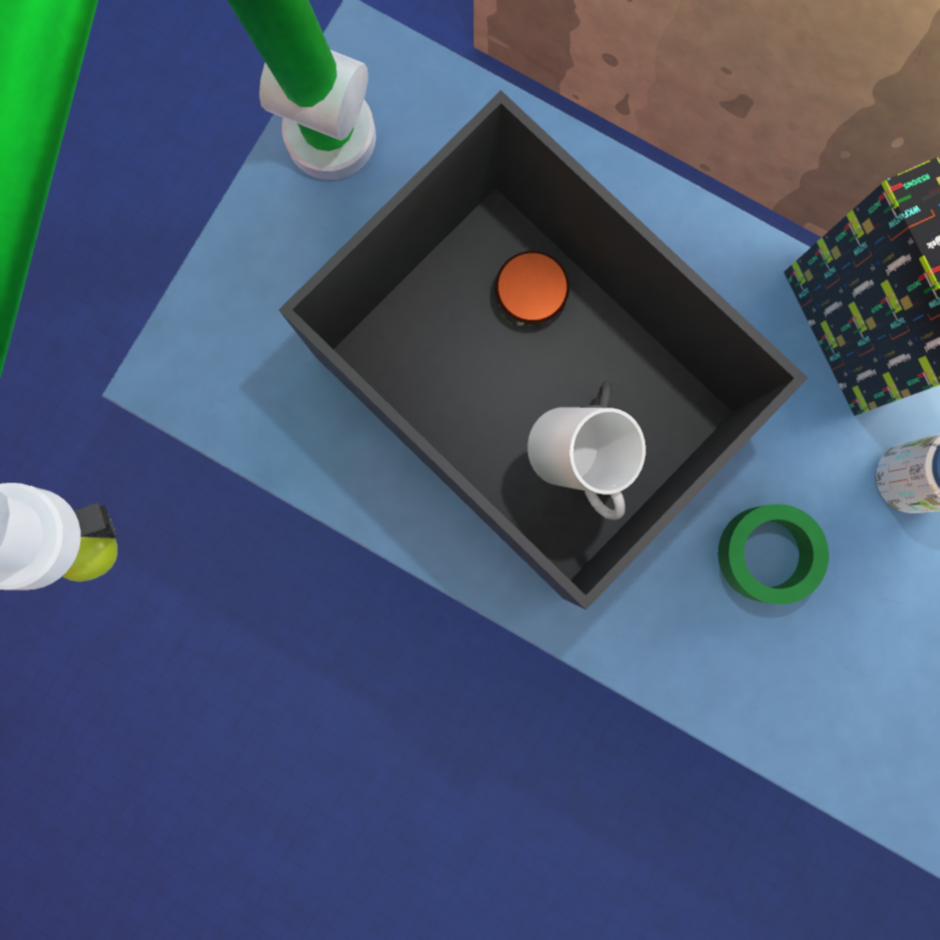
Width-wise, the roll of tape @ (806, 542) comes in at 11.7 cm.
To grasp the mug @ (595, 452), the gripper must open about 11.5 cm.
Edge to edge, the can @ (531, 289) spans 8.4 cm.
